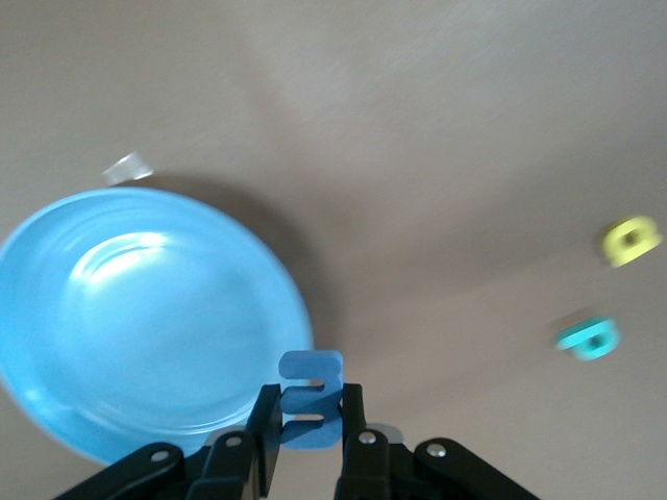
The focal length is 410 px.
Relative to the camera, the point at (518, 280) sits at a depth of 25.5 cm.
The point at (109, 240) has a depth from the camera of 24.4 cm.
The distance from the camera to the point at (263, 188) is 24.1 cm.
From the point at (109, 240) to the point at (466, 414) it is 26.4 cm.
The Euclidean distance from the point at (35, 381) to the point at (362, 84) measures 27.8 cm.
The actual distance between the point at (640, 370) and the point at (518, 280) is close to 11.2 cm.
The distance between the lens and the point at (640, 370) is 27.2 cm.
